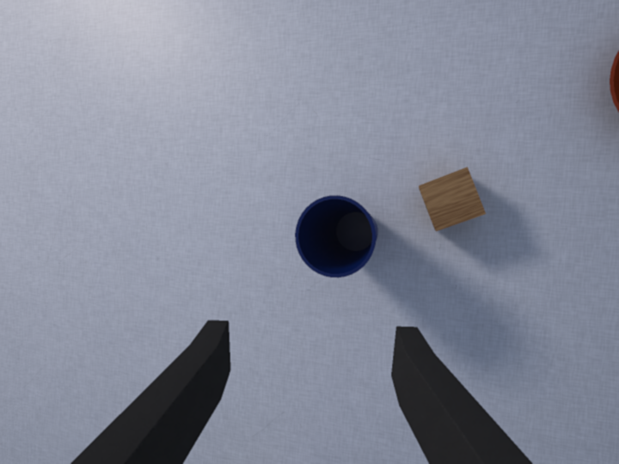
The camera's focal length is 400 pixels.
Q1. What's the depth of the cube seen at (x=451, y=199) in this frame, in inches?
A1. About 14.4 in

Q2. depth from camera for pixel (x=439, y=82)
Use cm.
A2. About 40.6 cm

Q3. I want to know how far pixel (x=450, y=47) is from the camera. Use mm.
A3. About 403 mm

